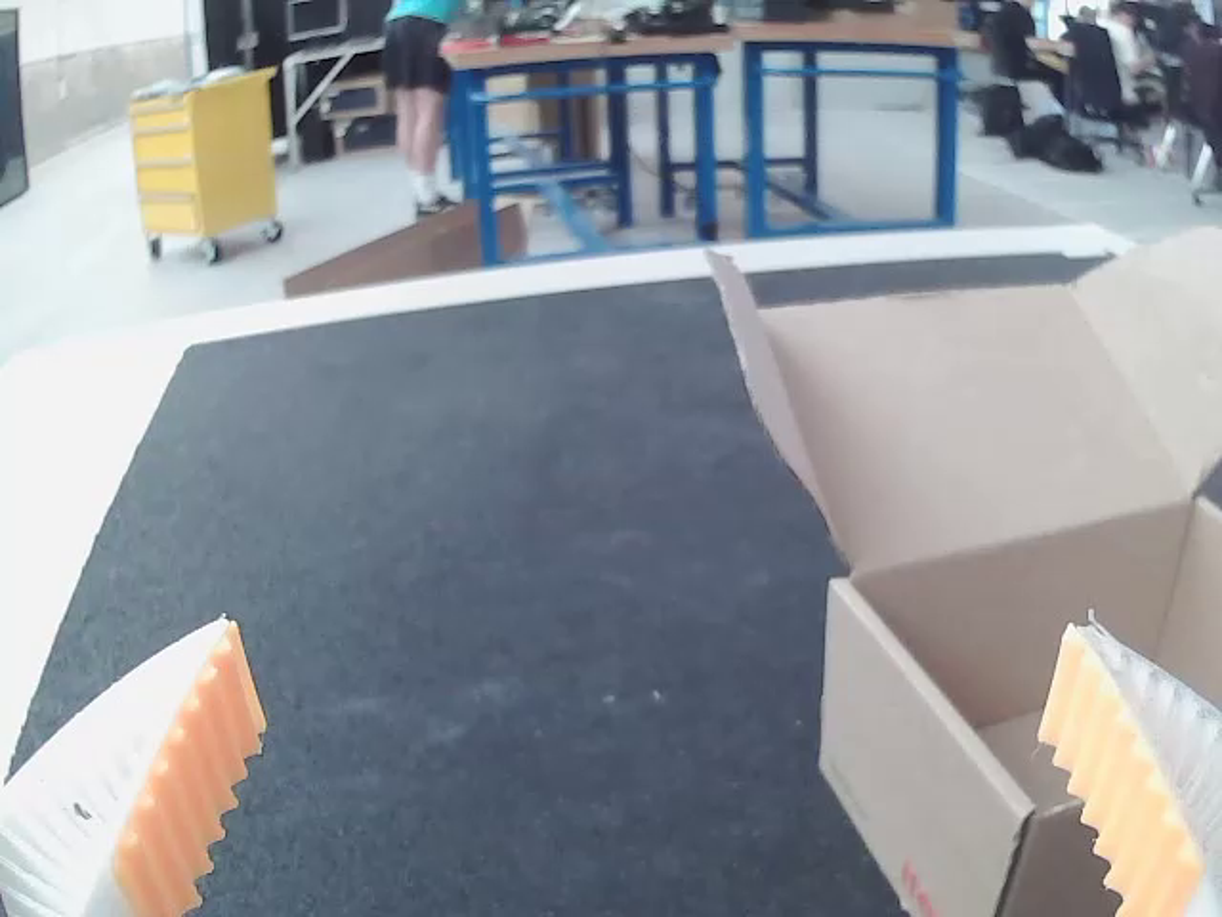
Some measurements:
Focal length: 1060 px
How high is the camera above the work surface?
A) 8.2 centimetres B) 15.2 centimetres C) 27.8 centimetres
C
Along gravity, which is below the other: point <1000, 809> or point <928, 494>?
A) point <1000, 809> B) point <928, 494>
A
